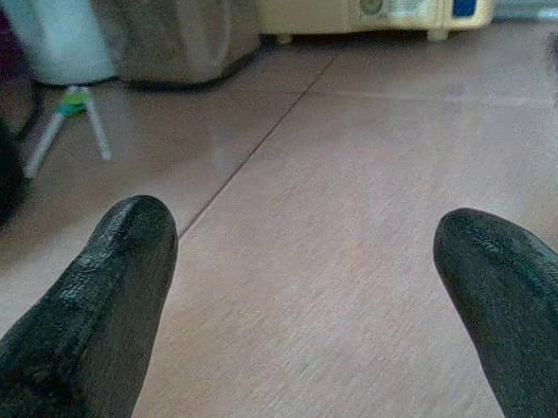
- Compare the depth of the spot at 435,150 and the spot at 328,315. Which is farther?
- The spot at 435,150.
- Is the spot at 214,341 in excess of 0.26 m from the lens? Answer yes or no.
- No.
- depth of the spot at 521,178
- 0.221 m.
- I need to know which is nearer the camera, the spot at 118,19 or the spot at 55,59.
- The spot at 118,19.
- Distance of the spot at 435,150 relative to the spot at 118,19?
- 0.269 m.
